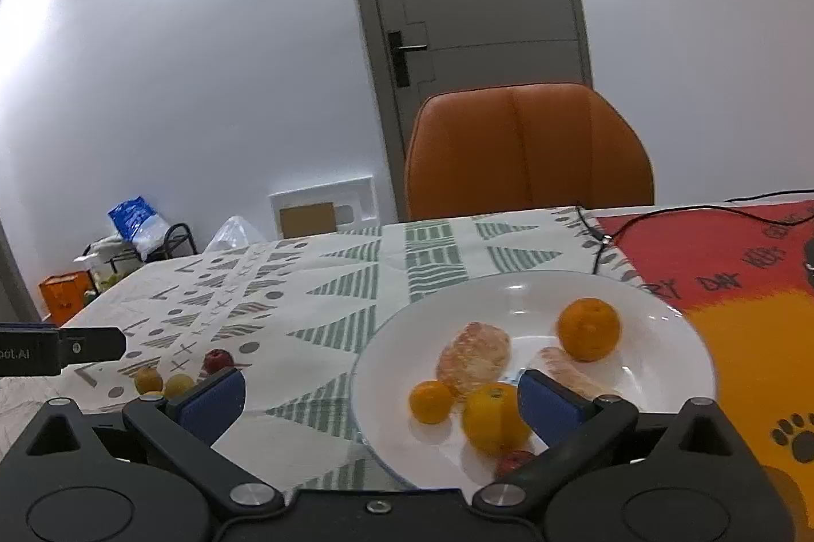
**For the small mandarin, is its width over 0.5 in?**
yep

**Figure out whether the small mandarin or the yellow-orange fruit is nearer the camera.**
the yellow-orange fruit

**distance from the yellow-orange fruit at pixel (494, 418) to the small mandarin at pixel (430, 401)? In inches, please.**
approximately 1.8 in

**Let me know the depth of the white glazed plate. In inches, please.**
approximately 8.2 in

